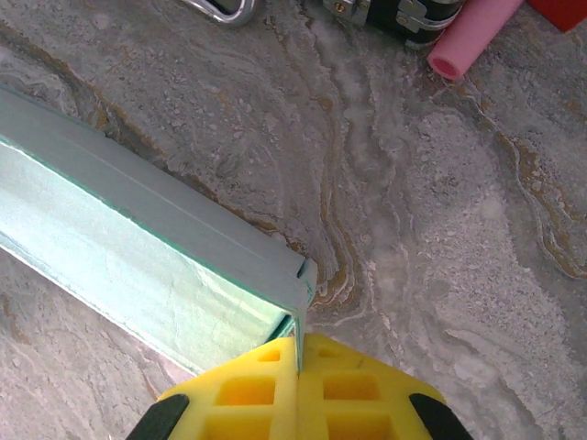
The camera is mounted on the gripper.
> Which has the larger distance to the camera, point (420,423) or point (481,362)?
point (481,362)
> What distance separates point (42,69) from the camera in mm? Digits only.
224
> Could you estimate how far point (75,340) is from the camera in mm? Digits only.
217
> Is point (344,84) more than 92 millimetres from where the picture was taken? (yes/no)
yes
> How far apart, point to point, are point (42,69) and point (481,362) in mm? Digits only.
319
> How far does point (420,423) sit from point (187,183) in mm? Digits only.
189
> What's the camera depth reading for point (187,183) in mm? Digits only.
215
